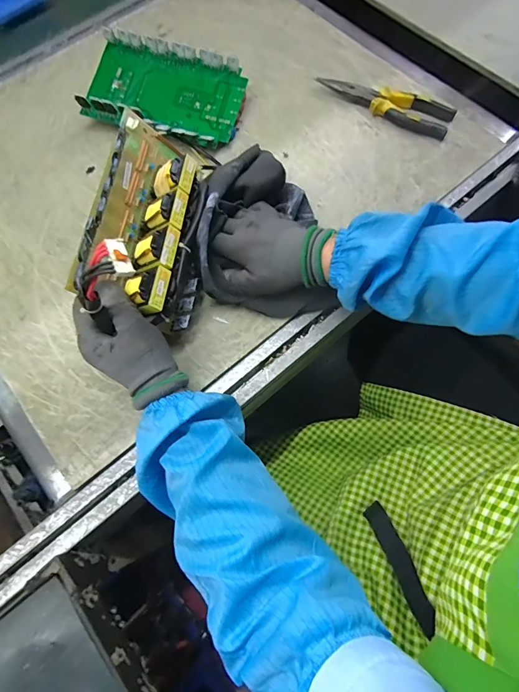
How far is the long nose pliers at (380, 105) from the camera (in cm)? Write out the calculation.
Opposite edges: (316, 78), (450, 122)
True size across the line of sight: about 20.4 cm
Size in pixels = sqrt((450 - 316)^2 + (122 - 78)^2) = 141 px
Focal length: about 370 px
Depth = focal length * true size / size in pixels = 370 * 20.4 / 141 = 53.5 cm
